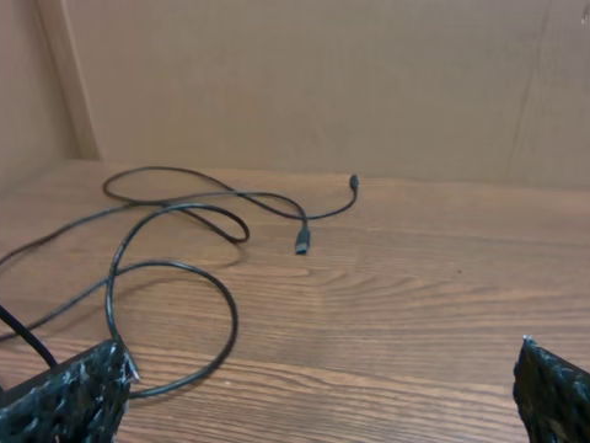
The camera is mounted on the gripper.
Depth of pixel [71, 394] from the viewer? I need it in millimetres.
78 millimetres

Depth of pixel [488, 76] from the viewer? I need it in millimetres.
513 millimetres

Depth of pixel [209, 84] from the viewer? I need it in millimetres.
610 millimetres

Depth of pixel [30, 309] from the viewer? I need it in millimetres.
382 millimetres

Depth of pixel [312, 42] from the viewer? I need it in millimetres.
546 millimetres

